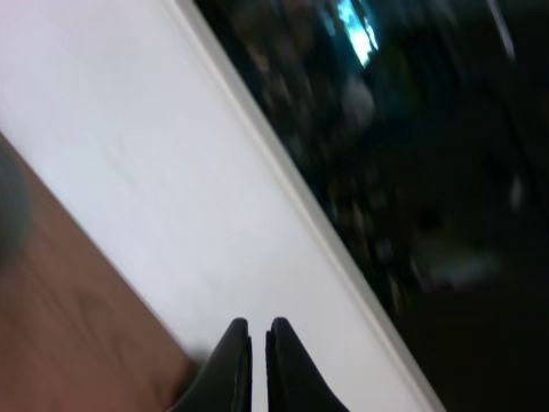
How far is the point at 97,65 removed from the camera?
531mm

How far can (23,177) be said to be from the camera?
0.584 metres

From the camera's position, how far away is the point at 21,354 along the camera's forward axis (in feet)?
1.530

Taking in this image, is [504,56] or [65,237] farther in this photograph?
[504,56]

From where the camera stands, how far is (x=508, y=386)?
1.318m

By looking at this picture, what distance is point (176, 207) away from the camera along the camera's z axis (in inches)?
23.79

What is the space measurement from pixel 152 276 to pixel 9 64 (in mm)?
411

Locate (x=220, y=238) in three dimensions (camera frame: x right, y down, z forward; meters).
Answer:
(-0.091, 0.054, 0.617)

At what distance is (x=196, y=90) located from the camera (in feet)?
1.731

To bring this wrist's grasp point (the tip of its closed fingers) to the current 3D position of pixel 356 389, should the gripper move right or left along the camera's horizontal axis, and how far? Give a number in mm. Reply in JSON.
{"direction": "right", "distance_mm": 162}

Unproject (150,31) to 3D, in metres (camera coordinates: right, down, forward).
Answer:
(-0.172, -0.242, 0.504)

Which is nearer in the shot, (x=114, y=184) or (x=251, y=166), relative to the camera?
(x=251, y=166)

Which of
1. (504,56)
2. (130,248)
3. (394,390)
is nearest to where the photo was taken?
(130,248)

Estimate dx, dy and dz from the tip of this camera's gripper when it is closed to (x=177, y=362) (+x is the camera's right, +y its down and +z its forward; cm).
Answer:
(-18.1, 26.7, 60.8)

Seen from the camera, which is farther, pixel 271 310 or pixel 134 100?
pixel 271 310

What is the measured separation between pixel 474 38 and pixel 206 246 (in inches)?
35.01

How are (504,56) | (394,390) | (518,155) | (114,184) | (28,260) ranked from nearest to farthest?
1. (28,260)
2. (114,184)
3. (394,390)
4. (504,56)
5. (518,155)

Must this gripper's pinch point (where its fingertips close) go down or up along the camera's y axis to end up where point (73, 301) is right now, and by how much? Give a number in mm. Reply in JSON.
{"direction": "down", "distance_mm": 117}

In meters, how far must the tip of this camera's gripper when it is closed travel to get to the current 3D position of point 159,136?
0.516

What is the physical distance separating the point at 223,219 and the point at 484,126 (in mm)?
843

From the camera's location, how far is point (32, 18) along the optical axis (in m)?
0.515

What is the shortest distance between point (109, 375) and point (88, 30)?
51.8cm

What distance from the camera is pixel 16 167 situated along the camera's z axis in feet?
1.901

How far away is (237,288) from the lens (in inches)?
25.76

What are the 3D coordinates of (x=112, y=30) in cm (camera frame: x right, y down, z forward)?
(-22.9, -24.7, 50.9)

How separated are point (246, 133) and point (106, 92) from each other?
8.68 inches

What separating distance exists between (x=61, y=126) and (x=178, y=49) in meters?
0.237
